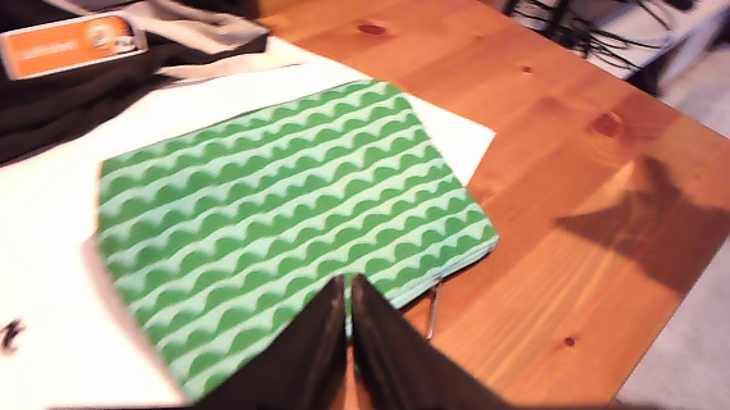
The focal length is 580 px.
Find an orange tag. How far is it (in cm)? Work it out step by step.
Position in the image: (69, 44)
Opposite edges: (66, 19), (76, 68)
Apparent size = sqrt((76 - 66)^2 + (68 - 19)^2) = 50 px
Real size ≈ 3.8 cm
Depth = focal length * real size / apparent size = 580 * 3.8 / 50 = 44.1 cm
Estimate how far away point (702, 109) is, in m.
1.642
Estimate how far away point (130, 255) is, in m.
0.299
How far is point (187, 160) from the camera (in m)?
0.323
